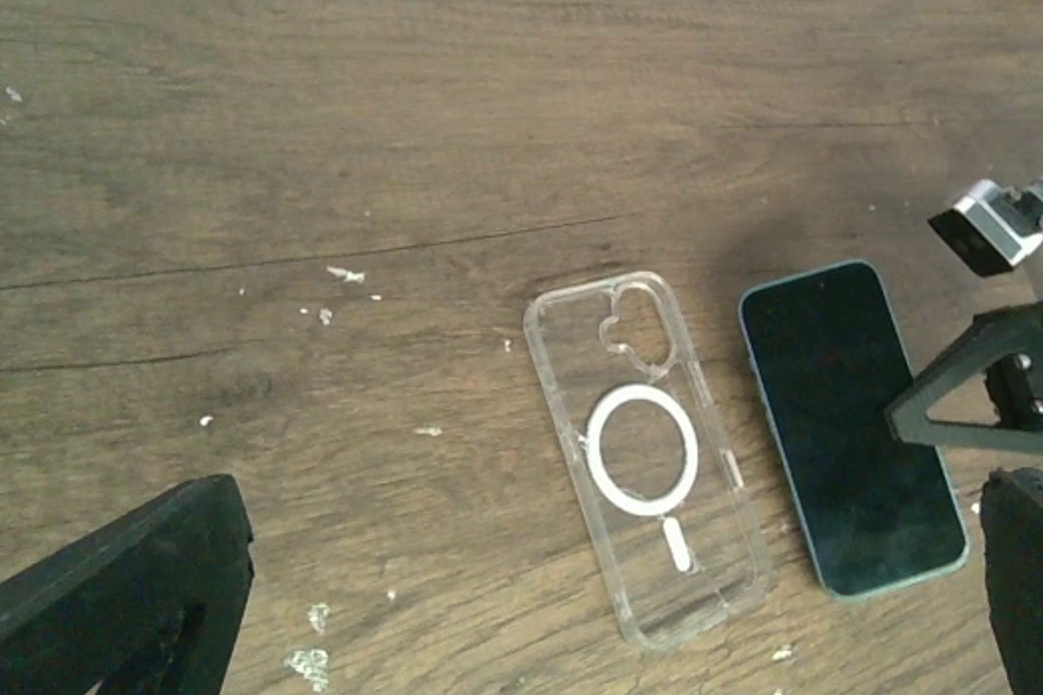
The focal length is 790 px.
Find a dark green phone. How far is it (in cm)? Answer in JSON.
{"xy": [850, 428], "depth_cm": 36.1}
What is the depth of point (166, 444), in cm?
26.3
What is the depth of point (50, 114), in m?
0.287
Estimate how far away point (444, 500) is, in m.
0.298
